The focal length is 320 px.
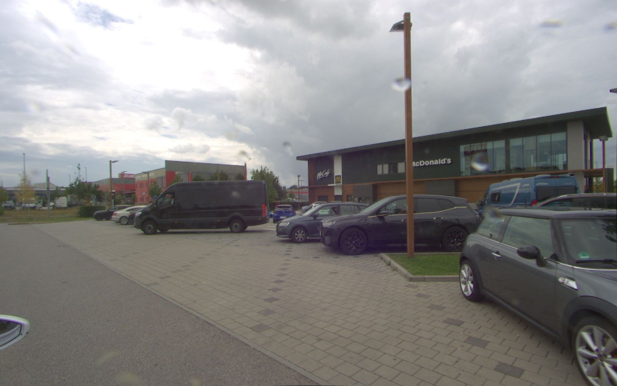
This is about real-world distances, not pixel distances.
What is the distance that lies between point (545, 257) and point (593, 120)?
37641 mm

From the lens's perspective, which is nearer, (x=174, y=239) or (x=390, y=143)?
(x=174, y=239)

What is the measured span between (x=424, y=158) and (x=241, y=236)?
33675 millimetres

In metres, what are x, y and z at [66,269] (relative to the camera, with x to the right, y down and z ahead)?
(-5.64, 1.57, 7.33)

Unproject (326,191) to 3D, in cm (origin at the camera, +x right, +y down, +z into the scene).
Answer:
(297, -130, 5435)

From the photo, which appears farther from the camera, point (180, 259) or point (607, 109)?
point (607, 109)

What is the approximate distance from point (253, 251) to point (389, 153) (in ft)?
128

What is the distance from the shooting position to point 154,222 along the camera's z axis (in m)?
15.9

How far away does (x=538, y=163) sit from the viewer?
33.1 m

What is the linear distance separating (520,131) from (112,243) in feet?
126

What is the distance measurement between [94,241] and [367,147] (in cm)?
3835

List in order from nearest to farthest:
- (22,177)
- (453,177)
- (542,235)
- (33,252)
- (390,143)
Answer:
(542,235)
(33,252)
(453,177)
(390,143)
(22,177)

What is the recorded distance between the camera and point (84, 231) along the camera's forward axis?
17.9 metres

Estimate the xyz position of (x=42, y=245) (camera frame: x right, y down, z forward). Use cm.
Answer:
(-983, 165, 1163)

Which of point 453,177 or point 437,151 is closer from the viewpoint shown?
point 453,177

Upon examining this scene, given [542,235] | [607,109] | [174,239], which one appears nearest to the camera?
[542,235]

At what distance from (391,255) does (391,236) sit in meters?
0.62

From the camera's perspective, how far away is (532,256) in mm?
3253

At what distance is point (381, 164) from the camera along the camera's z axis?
4656 cm

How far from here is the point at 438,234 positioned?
9114 mm

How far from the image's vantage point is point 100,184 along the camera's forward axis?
7814 centimetres

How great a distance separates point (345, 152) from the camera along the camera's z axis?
49.2 metres

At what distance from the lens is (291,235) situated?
468 inches
